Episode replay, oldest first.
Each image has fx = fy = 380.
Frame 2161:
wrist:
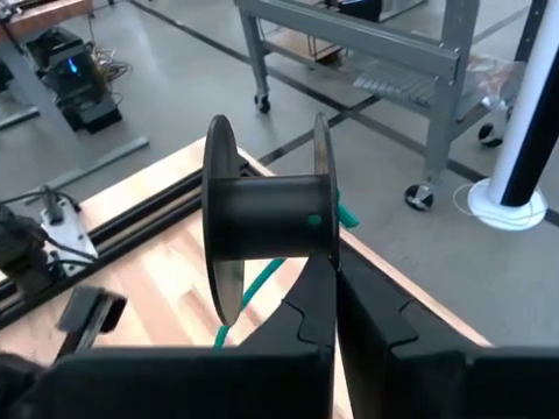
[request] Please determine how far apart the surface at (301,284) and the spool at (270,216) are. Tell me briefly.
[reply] Around 4.0cm, point to point.
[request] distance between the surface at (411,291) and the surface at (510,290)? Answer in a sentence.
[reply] That's roughly 106.1cm.
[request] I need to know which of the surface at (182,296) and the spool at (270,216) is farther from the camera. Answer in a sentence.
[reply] It's the surface at (182,296).
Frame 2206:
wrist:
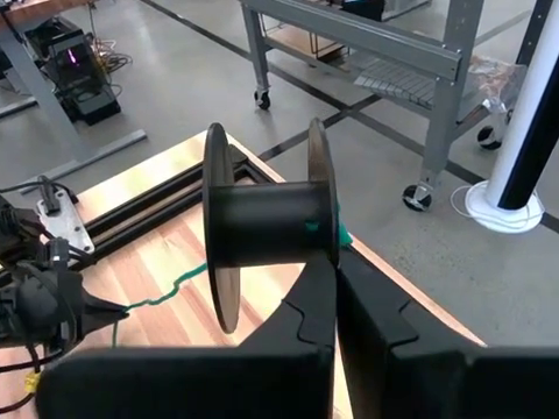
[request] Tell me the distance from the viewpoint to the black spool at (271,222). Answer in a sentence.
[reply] It's roughly 11.8cm from the lens.
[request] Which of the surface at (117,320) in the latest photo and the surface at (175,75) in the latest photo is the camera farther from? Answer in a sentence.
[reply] The farther one is the surface at (175,75) in the latest photo.
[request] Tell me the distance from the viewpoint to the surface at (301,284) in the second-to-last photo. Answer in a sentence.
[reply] The surface at (301,284) in the second-to-last photo sits about 8.1cm away.
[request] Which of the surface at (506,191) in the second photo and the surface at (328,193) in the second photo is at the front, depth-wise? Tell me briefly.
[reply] Going with the surface at (328,193) in the second photo.
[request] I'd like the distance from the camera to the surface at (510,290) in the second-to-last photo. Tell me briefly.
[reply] Estimated at 129.6cm.
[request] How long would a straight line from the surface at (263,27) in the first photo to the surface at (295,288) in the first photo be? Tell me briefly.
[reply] 219.7cm or so.
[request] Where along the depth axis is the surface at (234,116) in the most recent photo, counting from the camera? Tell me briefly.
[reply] Approximately 230.4cm.
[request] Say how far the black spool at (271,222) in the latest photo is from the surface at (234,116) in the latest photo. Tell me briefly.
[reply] roughly 227.6cm
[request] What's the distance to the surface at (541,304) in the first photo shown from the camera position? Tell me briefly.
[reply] 124.7cm or so.
